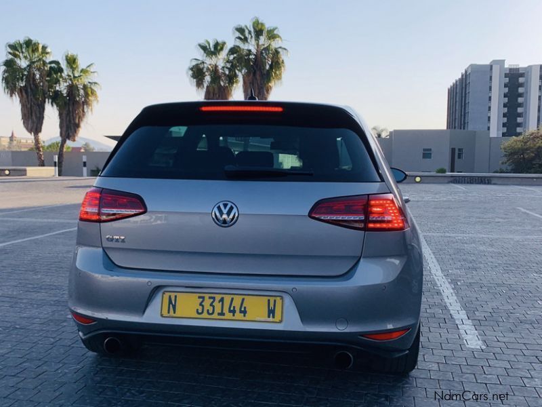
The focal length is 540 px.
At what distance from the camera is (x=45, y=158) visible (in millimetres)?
56469

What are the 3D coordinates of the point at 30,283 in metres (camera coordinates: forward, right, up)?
(5.55, -2.46, -0.82)

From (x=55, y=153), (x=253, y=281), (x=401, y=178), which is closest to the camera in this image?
(x=253, y=281)

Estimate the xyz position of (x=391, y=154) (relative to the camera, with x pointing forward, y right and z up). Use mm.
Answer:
(55906, 12430, 5077)

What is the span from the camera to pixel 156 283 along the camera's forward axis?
2611 mm

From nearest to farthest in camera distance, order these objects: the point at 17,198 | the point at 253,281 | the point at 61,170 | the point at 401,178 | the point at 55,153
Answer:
1. the point at 253,281
2. the point at 401,178
3. the point at 17,198
4. the point at 61,170
5. the point at 55,153

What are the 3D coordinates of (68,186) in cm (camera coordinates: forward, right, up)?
(2397, -899, 77)

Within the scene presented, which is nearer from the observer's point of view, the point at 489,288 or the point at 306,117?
the point at 306,117

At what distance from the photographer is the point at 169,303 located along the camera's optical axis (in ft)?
8.55

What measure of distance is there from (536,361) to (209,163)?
250 centimetres

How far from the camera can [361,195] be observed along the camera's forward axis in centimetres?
262

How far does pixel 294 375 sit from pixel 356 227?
114 cm

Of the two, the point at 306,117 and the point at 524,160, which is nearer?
the point at 306,117

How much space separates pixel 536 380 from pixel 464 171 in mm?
57900

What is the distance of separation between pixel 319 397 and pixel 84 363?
1505mm

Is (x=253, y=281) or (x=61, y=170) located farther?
(x=61, y=170)

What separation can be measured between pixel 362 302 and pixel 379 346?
277 mm

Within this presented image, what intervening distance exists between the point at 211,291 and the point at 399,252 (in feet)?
3.09

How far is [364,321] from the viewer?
256 cm

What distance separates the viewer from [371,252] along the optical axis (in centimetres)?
260

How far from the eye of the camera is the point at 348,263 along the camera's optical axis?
2.57 meters

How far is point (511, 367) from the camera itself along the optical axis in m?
3.40

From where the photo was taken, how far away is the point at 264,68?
114 feet
